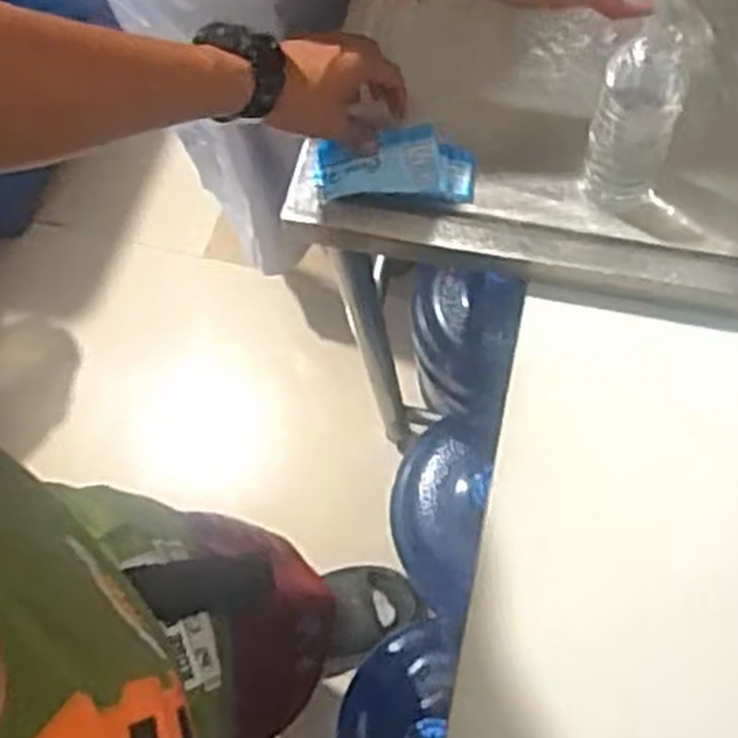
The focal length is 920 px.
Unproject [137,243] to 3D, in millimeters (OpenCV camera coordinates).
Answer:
(-428, -250, 1825)

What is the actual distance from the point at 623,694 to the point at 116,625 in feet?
1.345

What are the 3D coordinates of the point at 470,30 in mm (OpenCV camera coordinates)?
(96, -326, 841)

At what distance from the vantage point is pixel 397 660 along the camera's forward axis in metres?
1.224

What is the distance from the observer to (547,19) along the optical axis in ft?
2.703

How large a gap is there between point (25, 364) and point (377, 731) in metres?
0.960

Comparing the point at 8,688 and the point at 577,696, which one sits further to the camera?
the point at 577,696

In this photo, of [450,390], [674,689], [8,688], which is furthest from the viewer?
[450,390]

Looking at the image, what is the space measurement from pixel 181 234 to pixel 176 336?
19.3 centimetres

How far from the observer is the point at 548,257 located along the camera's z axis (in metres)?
0.757

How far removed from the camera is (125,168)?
1797 millimetres

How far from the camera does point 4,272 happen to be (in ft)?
5.976

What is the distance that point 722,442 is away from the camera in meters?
0.740

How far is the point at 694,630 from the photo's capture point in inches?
28.37

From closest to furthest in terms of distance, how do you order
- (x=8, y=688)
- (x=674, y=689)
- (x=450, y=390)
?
1. (x=8, y=688)
2. (x=674, y=689)
3. (x=450, y=390)

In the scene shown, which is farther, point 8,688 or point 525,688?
point 525,688

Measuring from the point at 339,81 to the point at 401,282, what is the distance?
3.584 ft

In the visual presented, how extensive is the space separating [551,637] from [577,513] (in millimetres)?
91

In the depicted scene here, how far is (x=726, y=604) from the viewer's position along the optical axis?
2.352 ft

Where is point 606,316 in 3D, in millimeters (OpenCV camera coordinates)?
(205, -46, 775)

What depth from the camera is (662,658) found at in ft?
2.378

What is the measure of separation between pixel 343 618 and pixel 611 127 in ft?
3.604
